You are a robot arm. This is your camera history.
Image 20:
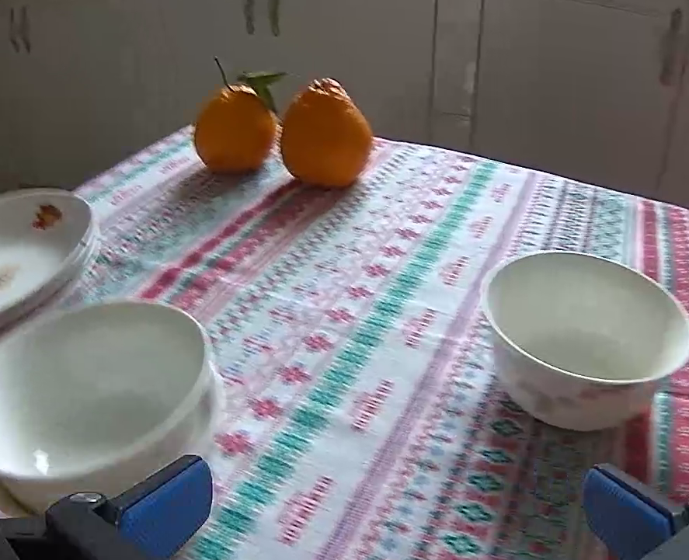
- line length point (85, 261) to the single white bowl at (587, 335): 12.3 inches
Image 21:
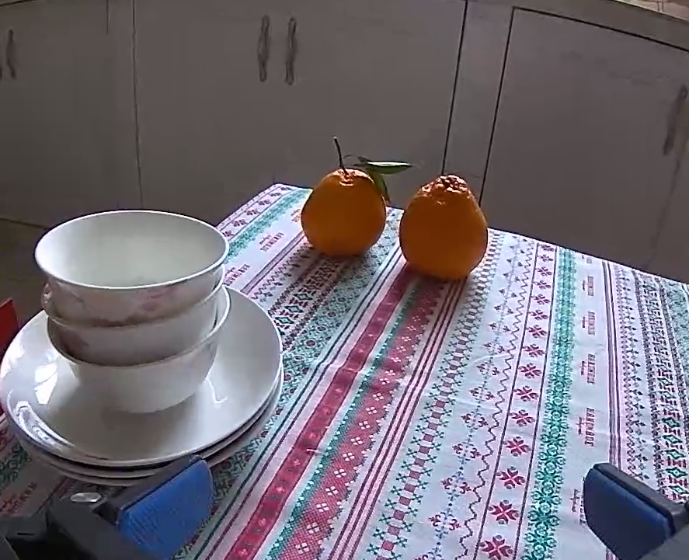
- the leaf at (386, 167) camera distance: 20.1 inches
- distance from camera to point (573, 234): 45.3 inches
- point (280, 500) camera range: 12.2 inches
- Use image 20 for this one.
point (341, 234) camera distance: 17.4 inches
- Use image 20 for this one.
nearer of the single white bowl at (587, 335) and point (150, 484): Point (150, 484)
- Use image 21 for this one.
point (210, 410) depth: 13.1 inches
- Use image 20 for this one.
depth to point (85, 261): 13.8 inches
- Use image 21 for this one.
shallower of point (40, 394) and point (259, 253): Point (40, 394)
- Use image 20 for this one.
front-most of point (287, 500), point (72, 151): Point (287, 500)
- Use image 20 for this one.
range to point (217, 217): 18.5 inches
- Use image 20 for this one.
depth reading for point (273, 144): 21.3 inches
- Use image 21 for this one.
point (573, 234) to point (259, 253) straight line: 32.4 inches
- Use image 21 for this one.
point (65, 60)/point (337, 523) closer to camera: Point (337, 523)
